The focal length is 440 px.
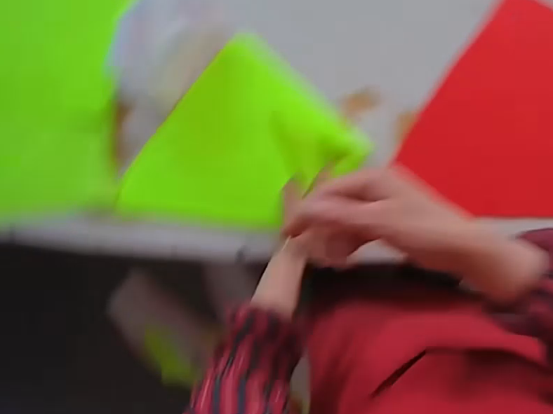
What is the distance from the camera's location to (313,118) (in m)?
0.527

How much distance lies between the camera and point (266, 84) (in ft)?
1.711

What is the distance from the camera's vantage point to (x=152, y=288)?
1.530 metres

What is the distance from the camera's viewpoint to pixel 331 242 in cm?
32.1

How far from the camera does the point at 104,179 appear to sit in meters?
0.653

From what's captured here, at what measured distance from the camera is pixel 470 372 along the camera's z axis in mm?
357

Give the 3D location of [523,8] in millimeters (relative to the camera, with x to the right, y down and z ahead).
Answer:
(335, -281, 488)

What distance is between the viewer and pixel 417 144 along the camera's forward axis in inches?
22.06

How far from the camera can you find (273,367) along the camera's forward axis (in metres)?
0.421

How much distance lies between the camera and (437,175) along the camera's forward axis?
562 millimetres

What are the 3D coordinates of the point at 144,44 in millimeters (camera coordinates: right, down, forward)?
(-211, -234, 604)
